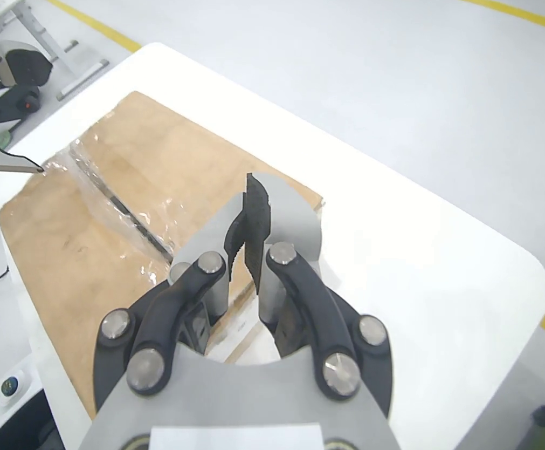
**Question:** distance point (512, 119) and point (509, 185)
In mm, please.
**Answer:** Around 340 millimeters, point to point.

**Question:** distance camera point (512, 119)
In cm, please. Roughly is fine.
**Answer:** Estimated at 106 centimeters.

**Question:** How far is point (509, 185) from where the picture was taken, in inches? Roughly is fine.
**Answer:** Somewhere near 38 inches.

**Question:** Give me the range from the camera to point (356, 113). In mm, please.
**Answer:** Roughly 1208 millimeters from the viewpoint.

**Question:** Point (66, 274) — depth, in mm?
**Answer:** Roughly 232 millimeters from the viewpoint.

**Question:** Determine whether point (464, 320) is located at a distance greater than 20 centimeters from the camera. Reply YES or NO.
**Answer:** YES

